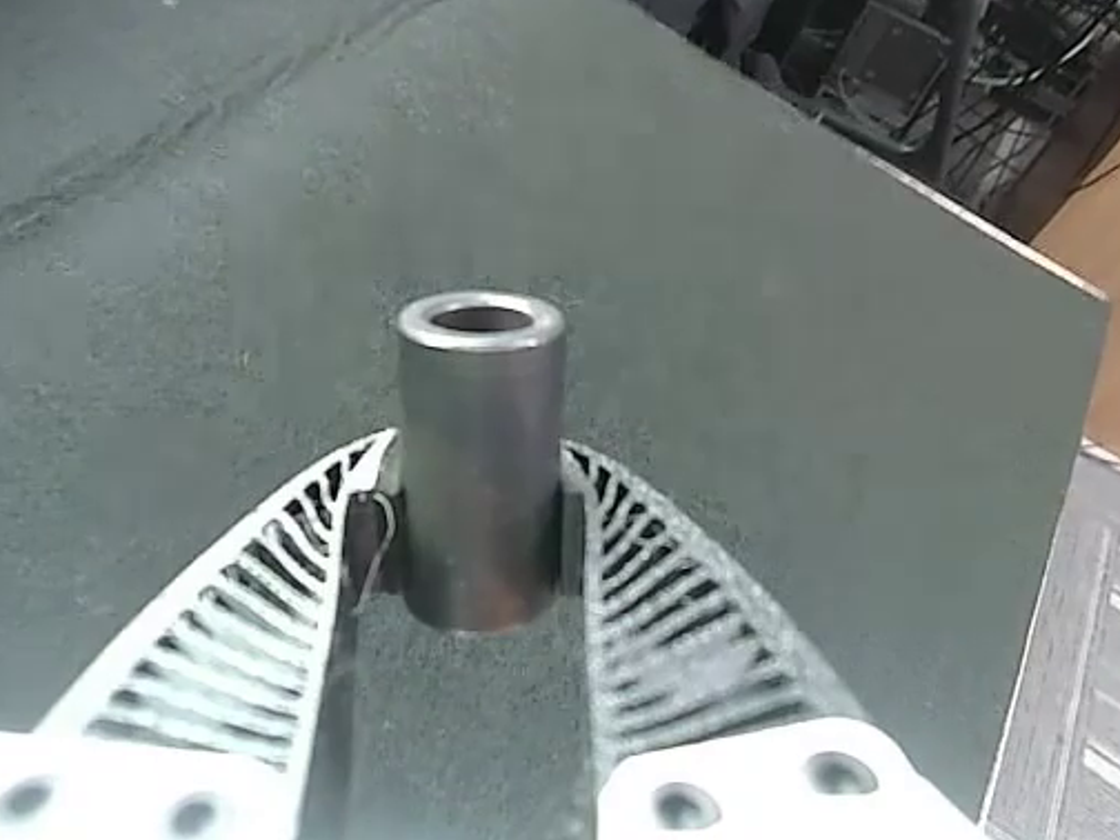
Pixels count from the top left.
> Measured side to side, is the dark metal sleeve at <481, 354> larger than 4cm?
No
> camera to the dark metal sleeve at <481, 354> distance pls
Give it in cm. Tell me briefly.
The depth of the dark metal sleeve at <481, 354> is 11.3cm.
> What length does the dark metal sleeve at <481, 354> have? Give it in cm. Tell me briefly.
The maximum extent of the dark metal sleeve at <481, 354> is roughly 4.1cm.
